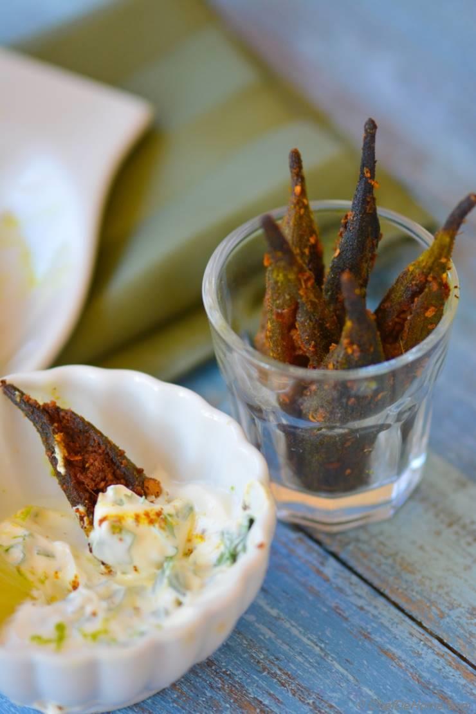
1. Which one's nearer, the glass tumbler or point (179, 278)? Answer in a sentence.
The glass tumbler is nearer.
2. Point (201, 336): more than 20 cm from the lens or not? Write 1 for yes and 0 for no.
1
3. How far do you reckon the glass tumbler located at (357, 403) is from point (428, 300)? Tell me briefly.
Approximately 3.1 cm.
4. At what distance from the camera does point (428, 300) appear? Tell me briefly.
Maybe 30.6 cm.
